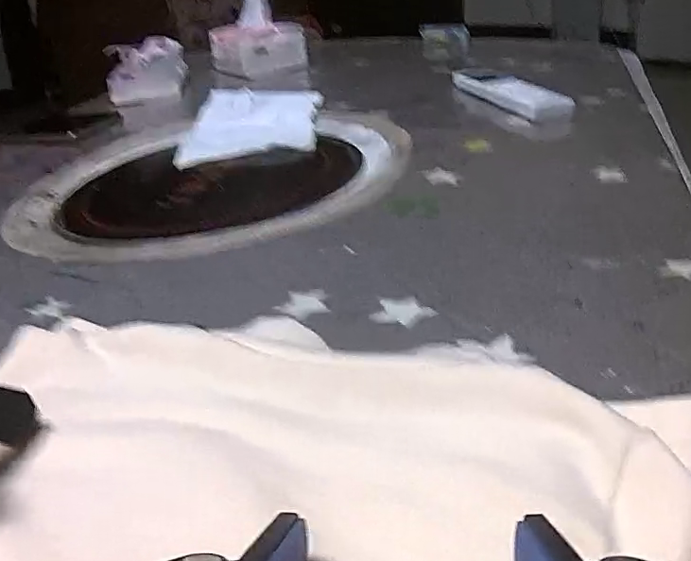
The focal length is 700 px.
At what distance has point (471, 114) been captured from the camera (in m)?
0.609

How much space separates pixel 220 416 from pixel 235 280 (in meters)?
0.141

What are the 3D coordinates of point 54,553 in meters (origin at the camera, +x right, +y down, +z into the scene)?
(-0.080, 0.071, 0.167)

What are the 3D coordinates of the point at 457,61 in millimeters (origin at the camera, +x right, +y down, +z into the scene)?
(134, -274, 838)

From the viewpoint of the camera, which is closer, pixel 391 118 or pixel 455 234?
pixel 455 234

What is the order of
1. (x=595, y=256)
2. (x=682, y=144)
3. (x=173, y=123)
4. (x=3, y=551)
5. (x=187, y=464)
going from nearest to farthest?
(x=3, y=551), (x=187, y=464), (x=595, y=256), (x=173, y=123), (x=682, y=144)

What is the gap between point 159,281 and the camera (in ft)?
1.209

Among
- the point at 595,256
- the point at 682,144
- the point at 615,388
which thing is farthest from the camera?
the point at 682,144

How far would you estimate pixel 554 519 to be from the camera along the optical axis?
0.561 ft

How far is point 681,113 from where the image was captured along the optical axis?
9.905 feet

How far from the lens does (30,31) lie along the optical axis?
4.284 metres

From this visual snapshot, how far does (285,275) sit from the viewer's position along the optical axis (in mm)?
361

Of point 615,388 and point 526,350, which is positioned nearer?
point 615,388

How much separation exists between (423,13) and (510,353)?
4.837m

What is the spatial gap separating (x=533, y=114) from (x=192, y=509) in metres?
0.489

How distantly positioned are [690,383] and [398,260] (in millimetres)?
165

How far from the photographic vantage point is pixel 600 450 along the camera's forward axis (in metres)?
0.193

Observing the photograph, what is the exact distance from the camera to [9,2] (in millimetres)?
4283

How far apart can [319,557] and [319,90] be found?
643 millimetres

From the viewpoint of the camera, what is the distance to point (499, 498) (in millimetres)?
181

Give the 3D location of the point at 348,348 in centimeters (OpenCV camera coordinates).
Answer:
(0.1, 2.8, 29.4)

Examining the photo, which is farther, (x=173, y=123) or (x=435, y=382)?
(x=173, y=123)

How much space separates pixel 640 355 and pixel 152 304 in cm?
23.2
